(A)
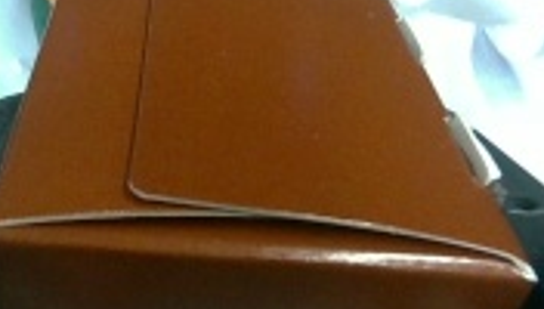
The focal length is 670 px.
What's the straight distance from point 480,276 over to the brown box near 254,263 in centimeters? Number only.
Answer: 2.3
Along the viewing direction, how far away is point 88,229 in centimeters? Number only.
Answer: 6.6
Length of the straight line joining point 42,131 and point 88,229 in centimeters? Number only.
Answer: 1.6
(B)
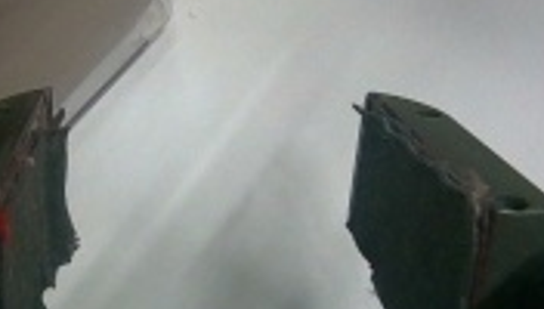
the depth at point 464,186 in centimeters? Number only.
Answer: 7.8
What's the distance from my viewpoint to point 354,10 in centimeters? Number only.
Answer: 17.6
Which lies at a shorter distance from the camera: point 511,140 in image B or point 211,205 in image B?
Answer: point 211,205 in image B
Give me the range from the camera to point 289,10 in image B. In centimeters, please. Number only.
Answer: 17.1
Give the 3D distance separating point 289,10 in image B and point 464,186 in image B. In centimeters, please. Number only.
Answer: 10.3
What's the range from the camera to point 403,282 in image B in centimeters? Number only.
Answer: 9.0
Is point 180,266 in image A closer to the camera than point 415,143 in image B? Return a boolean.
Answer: true
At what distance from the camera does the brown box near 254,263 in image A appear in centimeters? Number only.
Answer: 6.8
